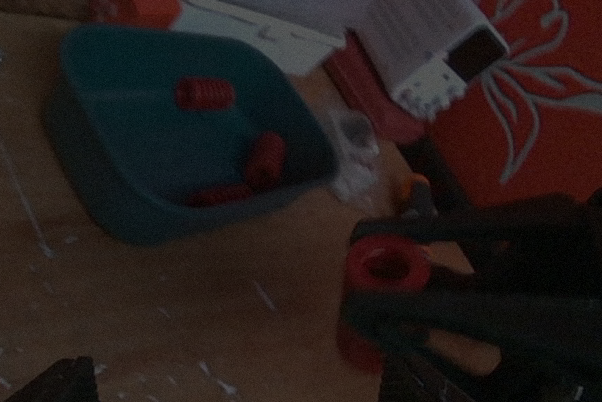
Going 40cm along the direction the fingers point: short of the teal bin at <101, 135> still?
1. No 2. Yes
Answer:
1.
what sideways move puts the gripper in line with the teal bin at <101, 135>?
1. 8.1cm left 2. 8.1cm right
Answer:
1.
